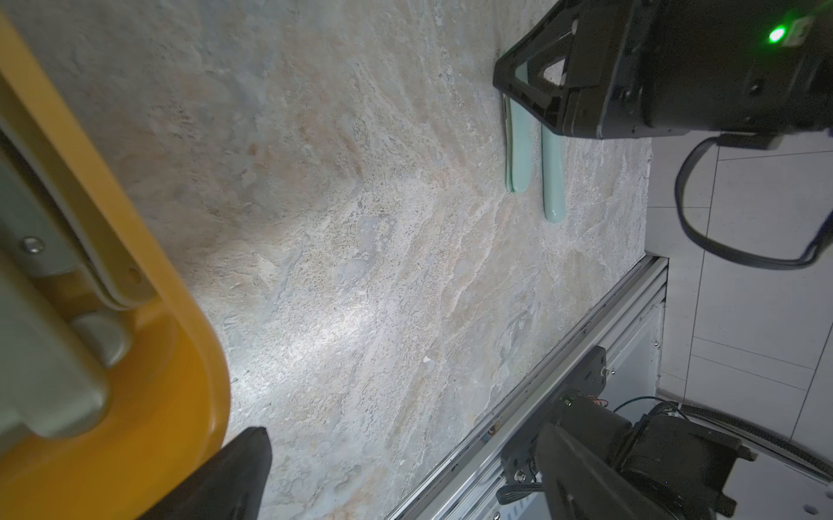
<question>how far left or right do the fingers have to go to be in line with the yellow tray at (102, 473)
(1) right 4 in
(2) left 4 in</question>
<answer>2</answer>
